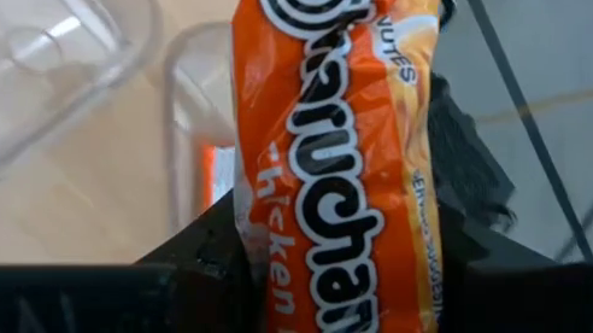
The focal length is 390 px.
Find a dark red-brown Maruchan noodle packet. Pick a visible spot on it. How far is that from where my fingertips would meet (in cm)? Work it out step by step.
Where the fingertips would meet: at (313, 183), depth ≈ 10.9 cm
Dark red-brown Maruchan noodle packet: at (336, 17), depth ≈ 6.2 cm
Ahead = object depth - fingertip depth = 6.2 - 10.9 = -4.7 cm
Right of the fingertips ≈ -0.1 cm
Down from the fingertips ≈ -3.4 cm
Distance = √(ahead² + right² + down²) = √((-4.7)² + (-0.1)² + (-3.4)²) = 5.8 cm
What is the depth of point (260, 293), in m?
0.068
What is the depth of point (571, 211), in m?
1.975
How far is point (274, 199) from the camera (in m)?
0.062
